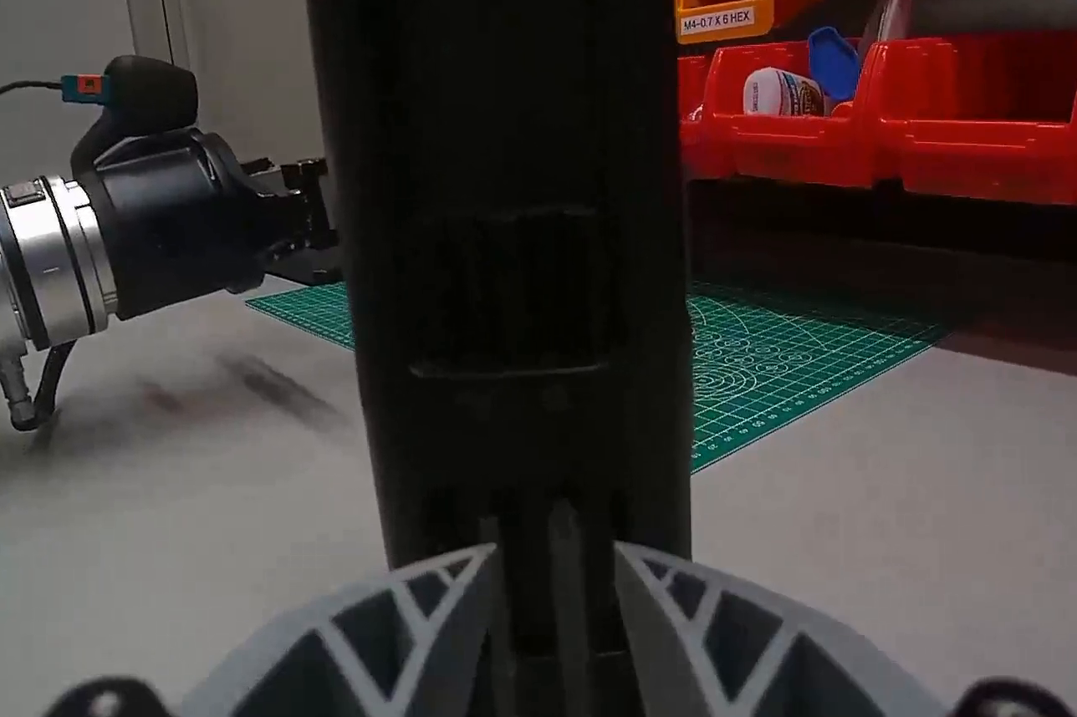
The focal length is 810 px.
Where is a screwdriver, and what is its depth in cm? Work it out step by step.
Location: (498, 88)
Endpoints: (343, 269), (686, 247)
Size in the image = sqrt((686 - 343)^2 + (269 - 247)^2) = 344 px
Actual size ≈ 5.0 cm
Distance from the camera = focal length * actual size / size in the image = 810 * 5.0 / 344 = 11.8 cm
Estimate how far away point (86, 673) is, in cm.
20.9
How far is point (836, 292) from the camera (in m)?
0.528
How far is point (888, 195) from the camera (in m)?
0.662
